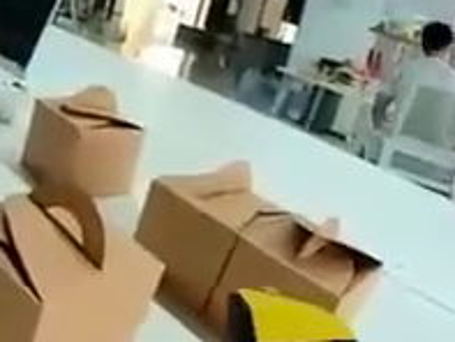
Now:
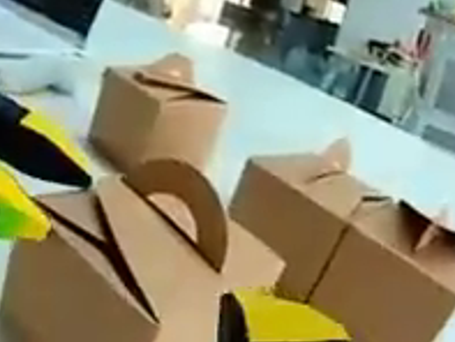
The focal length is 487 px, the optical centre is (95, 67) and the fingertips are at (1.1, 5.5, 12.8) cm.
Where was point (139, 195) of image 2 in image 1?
[40, 207]
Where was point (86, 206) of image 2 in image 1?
out of view
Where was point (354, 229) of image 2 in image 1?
[243, 240]
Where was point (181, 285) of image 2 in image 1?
[67, 280]
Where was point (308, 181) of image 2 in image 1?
[205, 197]
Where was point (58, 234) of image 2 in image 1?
out of view
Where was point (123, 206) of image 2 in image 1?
[24, 216]
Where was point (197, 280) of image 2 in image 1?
[81, 276]
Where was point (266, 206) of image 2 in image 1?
[166, 220]
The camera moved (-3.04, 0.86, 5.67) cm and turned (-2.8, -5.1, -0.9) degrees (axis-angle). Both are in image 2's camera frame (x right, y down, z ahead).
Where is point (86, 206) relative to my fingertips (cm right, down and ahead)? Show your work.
Same point in image 1: out of view, so can't triangulate
Depth ≈ 22.1 cm
Right of the camera ≈ -0.4 cm
Down from the camera ≈ 6.5 cm
From the fingertips = (right, down, depth) - fingertips = (-0.4, 6.5, 22.1) - (1.1, 5.5, 12.8) = (-1.5, 1.0, 9.3) cm
Would closing now pinch that exact spot? no
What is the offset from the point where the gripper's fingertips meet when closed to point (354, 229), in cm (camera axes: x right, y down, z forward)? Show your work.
Same point in image 1: (243, 240)
Lens distortion: too large to triangulate
Depth ≈ 26.8 cm
Right of the camera ≈ 16.6 cm
Down from the camera ≈ 10.4 cm
From the fingertips = (right, down, depth) - fingertips = (16.6, 10.4, 26.8) - (1.1, 5.5, 12.8) = (15.5, 4.9, 14.0) cm
Would closing now pinch that exact spot? no
